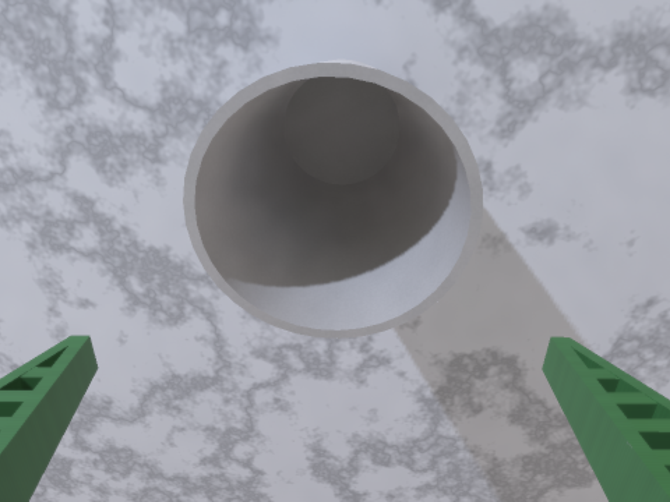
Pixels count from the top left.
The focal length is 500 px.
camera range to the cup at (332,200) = 207 millimeters
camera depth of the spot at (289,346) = 267 millimeters
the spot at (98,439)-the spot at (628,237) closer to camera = the spot at (628,237)
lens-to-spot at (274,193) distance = 186 millimeters
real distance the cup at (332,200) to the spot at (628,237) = 135 millimeters
